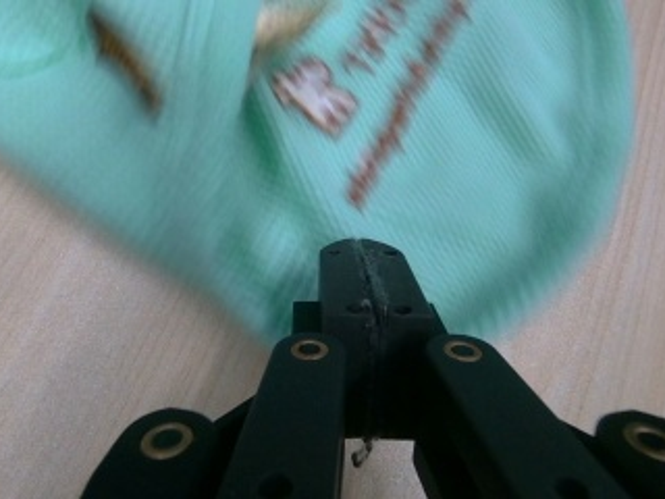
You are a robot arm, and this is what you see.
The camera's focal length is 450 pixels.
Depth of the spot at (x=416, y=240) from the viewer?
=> Roughly 4.1in
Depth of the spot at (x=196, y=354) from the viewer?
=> Roughly 4.1in
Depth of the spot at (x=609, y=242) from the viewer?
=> Roughly 5.3in
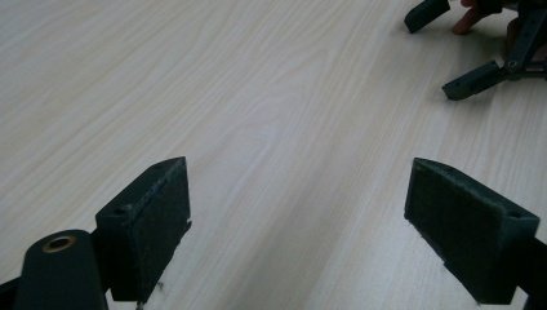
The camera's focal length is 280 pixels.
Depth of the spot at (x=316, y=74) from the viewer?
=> Roughly 10.6in
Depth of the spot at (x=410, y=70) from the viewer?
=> Roughly 10.7in
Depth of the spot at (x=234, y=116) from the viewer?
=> Roughly 9.5in
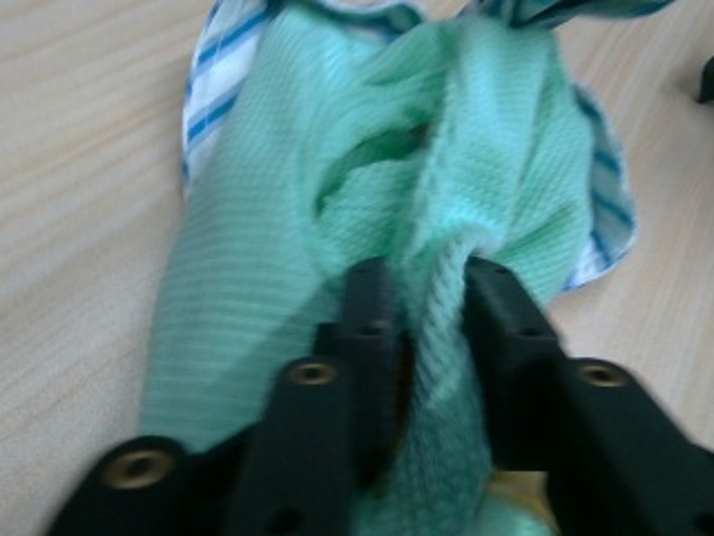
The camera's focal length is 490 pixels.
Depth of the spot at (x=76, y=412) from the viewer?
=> Roughly 4.2in
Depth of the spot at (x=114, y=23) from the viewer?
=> Roughly 6.3in
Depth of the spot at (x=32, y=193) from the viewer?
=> Roughly 5.0in
